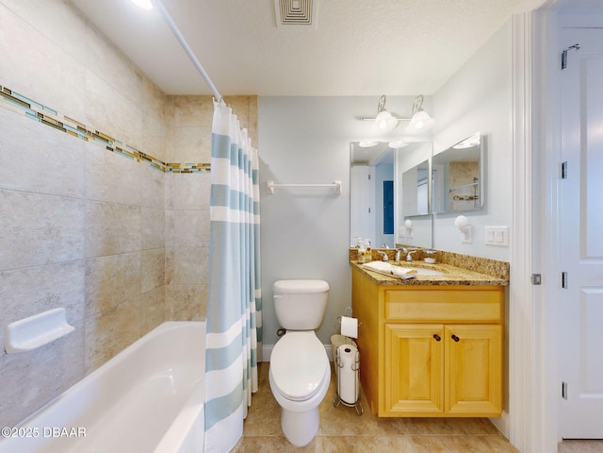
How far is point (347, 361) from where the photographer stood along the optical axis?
4.35ft

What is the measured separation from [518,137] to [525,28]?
534 mm

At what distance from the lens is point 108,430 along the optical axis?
3.68 feet

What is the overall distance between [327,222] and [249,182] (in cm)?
78

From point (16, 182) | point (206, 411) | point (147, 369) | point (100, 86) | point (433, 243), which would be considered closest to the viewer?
point (16, 182)

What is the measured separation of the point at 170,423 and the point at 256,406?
498 mm

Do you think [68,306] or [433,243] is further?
[433,243]

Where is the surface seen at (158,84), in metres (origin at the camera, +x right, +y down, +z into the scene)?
(-1.15, -1.14, 1.71)

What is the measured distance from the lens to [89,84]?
1.16 m

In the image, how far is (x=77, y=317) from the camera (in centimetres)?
108

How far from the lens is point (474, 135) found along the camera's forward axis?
4.54 feet

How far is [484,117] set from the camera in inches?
52.4

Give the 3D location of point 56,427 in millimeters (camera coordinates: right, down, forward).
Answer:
(-1096, 894, 945)

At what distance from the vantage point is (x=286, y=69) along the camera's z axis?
1.54 meters

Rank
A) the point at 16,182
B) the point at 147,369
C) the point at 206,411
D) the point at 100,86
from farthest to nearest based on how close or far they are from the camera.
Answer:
the point at 147,369
the point at 100,86
the point at 206,411
the point at 16,182

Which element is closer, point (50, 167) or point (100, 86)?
point (50, 167)

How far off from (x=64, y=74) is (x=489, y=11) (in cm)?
220

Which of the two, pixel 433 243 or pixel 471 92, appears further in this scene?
pixel 433 243

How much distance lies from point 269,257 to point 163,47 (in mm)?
1619

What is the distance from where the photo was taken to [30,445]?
848mm

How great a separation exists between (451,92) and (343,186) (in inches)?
41.6

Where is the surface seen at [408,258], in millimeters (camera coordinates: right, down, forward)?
(895, 264, 1772)

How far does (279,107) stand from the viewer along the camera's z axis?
6.08 feet
